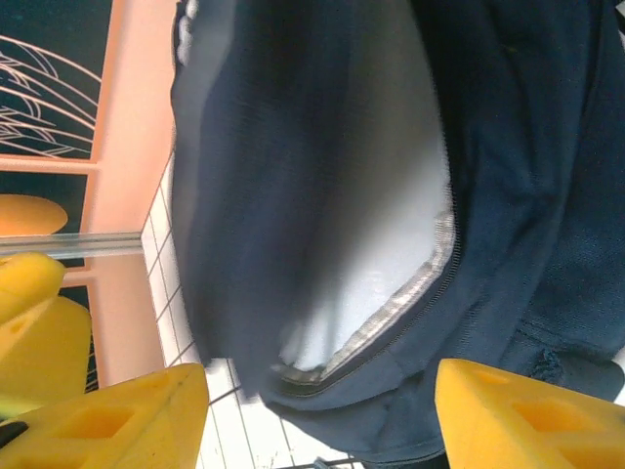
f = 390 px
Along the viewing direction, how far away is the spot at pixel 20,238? 77.7 cm
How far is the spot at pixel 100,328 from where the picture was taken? 80.0 cm
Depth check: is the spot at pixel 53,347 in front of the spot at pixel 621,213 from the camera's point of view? Yes
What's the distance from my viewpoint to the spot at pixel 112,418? 7.1 cm
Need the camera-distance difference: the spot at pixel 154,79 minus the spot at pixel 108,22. 8.7 cm
